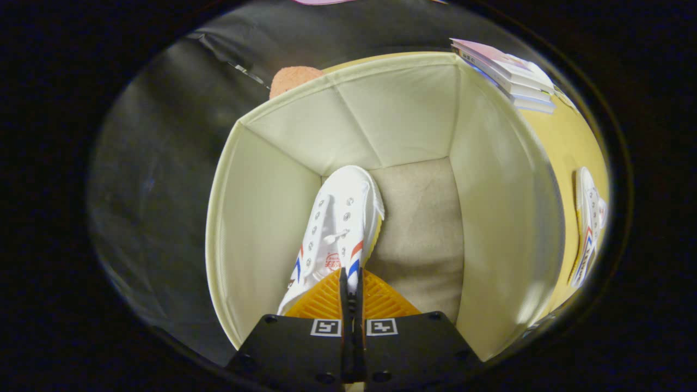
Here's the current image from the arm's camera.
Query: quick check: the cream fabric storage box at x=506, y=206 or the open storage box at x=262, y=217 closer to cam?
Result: cream fabric storage box
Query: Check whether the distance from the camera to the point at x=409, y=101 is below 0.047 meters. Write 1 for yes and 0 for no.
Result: 0
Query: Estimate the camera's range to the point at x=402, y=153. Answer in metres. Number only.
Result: 0.198
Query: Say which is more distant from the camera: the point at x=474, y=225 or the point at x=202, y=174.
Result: point at x=202, y=174
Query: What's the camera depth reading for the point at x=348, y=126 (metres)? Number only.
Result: 0.145
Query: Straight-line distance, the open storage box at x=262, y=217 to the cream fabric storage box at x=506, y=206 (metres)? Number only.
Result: 0.187
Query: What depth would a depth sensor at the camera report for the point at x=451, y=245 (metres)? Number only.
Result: 0.188
